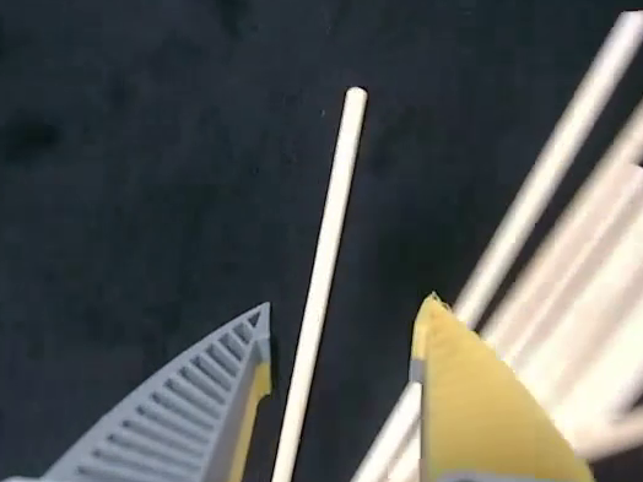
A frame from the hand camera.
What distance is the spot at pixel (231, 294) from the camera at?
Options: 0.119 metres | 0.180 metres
0.180 metres
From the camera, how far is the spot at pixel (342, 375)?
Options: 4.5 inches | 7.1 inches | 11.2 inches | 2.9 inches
7.1 inches
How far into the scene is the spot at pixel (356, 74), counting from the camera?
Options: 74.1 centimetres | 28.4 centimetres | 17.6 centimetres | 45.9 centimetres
17.6 centimetres
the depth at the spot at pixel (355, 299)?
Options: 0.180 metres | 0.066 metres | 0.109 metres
0.180 metres
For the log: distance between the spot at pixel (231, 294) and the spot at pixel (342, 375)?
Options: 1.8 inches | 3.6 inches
1.8 inches
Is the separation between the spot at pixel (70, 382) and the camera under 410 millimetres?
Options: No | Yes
Yes
